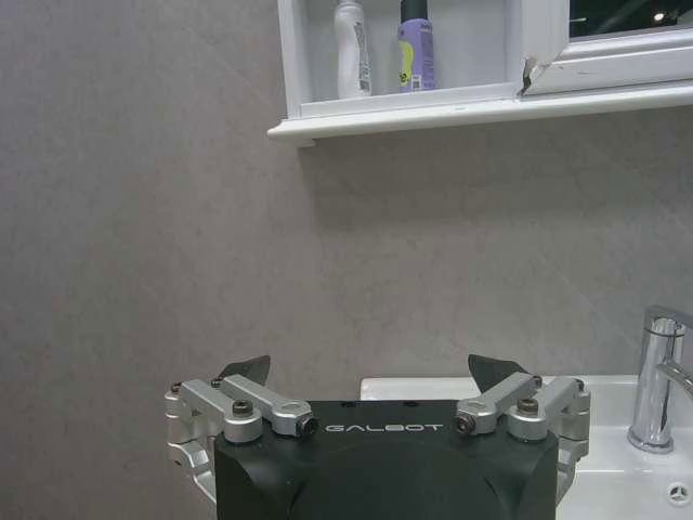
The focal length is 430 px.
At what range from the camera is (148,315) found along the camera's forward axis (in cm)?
68.3

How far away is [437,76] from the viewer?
55.9 centimetres

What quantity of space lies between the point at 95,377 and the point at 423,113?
2.204 ft

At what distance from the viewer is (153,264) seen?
0.664m

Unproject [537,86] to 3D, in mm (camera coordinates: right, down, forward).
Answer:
(200, -189, 448)

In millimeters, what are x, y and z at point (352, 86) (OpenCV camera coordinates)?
(5, -218, 519)

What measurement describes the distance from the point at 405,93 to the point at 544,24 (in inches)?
6.11

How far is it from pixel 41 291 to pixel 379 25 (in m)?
0.669

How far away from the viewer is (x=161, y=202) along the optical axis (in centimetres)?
64.3

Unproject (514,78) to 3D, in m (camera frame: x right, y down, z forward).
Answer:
(0.192, -0.216, 0.490)

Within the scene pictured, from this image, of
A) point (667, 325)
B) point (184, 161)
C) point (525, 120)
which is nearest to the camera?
point (667, 325)

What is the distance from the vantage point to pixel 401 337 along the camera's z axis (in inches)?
25.02

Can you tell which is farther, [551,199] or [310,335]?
[310,335]

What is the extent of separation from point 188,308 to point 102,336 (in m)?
0.166

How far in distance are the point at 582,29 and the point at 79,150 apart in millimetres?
696

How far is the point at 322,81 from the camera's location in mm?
575

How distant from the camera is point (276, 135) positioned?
0.488 m

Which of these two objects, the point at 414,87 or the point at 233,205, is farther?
the point at 233,205

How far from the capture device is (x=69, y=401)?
0.734m

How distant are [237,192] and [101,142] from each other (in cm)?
22.4

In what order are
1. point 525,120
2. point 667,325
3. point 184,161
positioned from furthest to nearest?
point 184,161
point 525,120
point 667,325

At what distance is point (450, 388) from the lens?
0.613 meters
